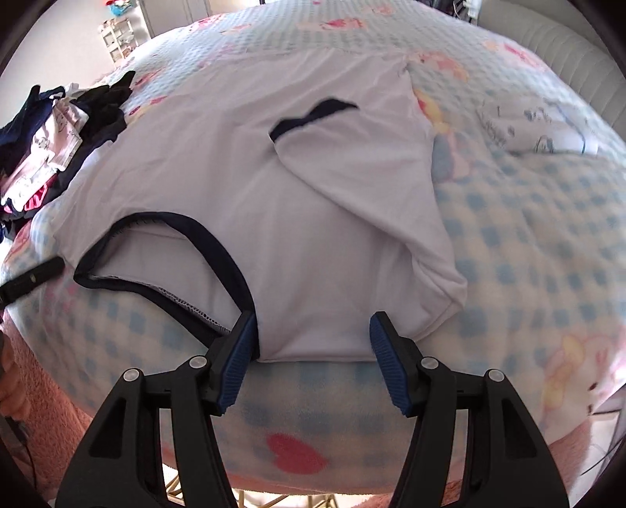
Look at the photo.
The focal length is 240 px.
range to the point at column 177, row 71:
36.6 cm.
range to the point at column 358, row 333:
11.4 cm.
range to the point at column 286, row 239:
13.1 cm.
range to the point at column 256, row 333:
11.0 cm.
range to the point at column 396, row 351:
7.9 cm.
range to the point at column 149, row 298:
13.0 cm.
